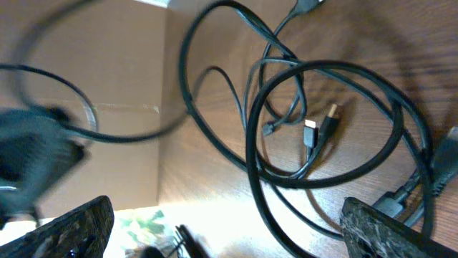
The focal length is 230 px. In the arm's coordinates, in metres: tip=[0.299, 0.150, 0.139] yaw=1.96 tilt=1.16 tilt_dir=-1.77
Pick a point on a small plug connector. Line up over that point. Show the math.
Small plug connector: pixel (310, 130)
Going straight down, the gripper lands at: (416, 188)
Gap right in the picture ≈ -0.082 m
Gap up in the picture ≈ 0.048 m
Picture right, in the arm's axes = (cos(yaw), sin(yaw)) = (cos(1.96), sin(1.96)) = (-0.379, 0.925)
Picture up, in the arm's axes = (-sin(yaw), cos(yaw)) = (-0.925, -0.379)
Move = gap right × picture right + gap up × picture up = -0.082 × (-0.379, 0.925) + 0.048 × (-0.925, -0.379) = (-0.013, -0.094) m
New position = tip + move = (0.299, 0.150) + (-0.013, -0.094) = (0.286, 0.056) m
Length of the move = √((-0.013)² + (-0.094)²) = 0.095 m
Lined up before moving (within 0.02 m)? 0.095 ≥ 0.02, so no
